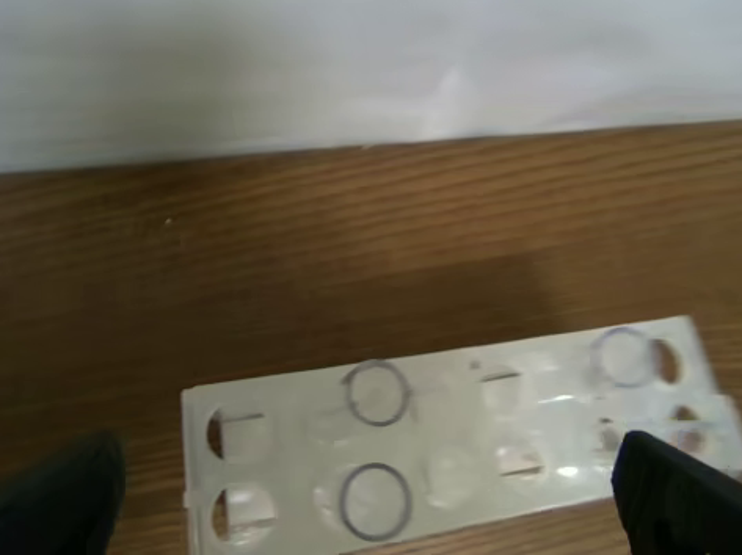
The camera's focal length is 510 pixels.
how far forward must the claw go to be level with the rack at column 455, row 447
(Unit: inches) 2 inches
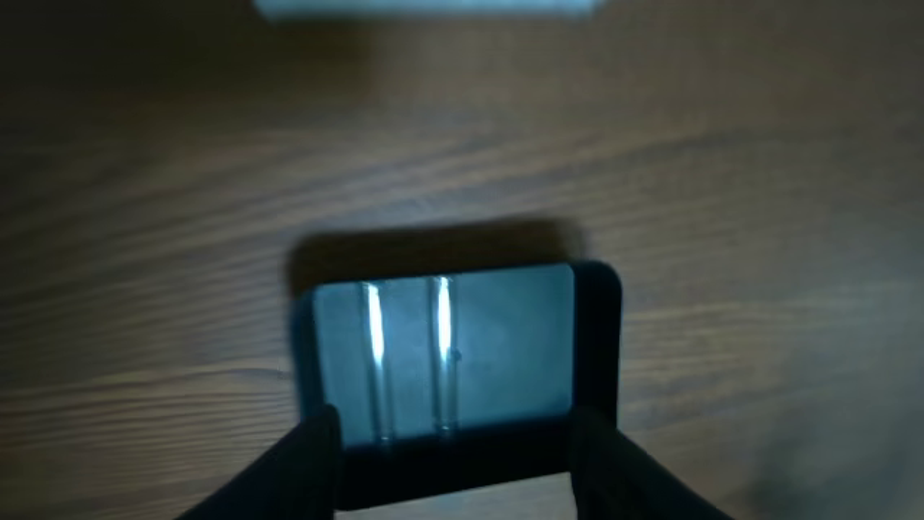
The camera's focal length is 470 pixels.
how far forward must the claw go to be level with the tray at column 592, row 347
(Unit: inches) 7 inches
